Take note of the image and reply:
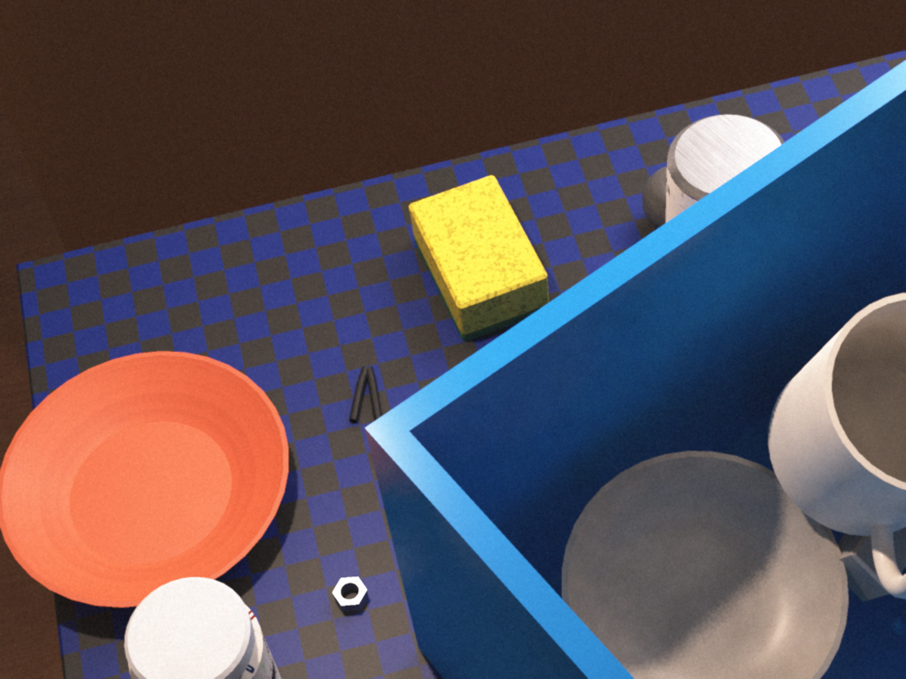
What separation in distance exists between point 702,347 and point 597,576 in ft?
0.414

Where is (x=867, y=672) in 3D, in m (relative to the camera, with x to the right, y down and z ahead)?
(0.212, 0.170, 0.878)

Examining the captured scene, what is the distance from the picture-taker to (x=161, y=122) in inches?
51.33

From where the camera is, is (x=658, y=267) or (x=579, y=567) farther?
(x=579, y=567)

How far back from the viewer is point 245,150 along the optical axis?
135.0 cm

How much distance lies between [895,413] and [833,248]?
99mm

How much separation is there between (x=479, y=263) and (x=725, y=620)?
28.0cm

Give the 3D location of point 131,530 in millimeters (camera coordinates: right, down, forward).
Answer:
(-180, 107, 963)

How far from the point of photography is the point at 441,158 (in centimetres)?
141.1

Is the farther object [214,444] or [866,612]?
[214,444]

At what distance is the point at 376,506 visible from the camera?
962 mm

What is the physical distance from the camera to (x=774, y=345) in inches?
35.90

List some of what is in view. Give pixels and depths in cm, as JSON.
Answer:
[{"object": "nut", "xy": [347, 586], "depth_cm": 93.0}, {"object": "bowl", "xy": [706, 573], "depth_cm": 83.9}]

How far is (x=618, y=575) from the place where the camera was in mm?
838

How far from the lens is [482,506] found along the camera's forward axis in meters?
0.818

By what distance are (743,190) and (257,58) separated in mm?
579

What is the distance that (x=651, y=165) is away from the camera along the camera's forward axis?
1087 millimetres

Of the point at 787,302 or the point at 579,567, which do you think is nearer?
the point at 579,567
